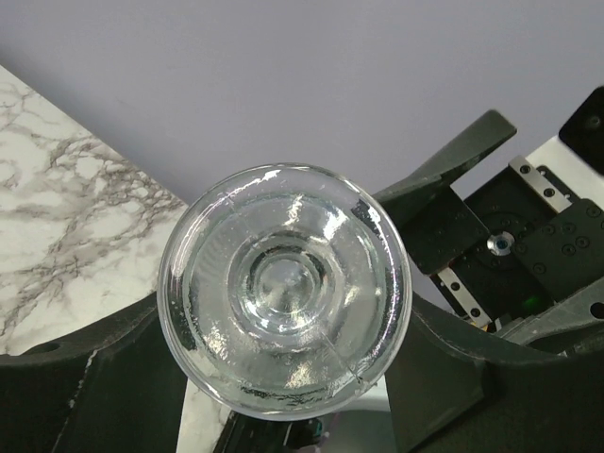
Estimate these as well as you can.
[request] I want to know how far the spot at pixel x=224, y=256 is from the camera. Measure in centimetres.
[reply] 8.6
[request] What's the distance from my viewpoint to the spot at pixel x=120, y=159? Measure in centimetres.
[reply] 70.9
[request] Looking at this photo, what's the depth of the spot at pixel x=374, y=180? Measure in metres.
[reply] 0.649
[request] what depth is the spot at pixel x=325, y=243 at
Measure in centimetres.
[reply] 8.7
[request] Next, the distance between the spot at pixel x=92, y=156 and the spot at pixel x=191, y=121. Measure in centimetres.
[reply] 19.3
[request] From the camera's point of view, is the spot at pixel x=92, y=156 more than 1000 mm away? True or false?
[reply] False
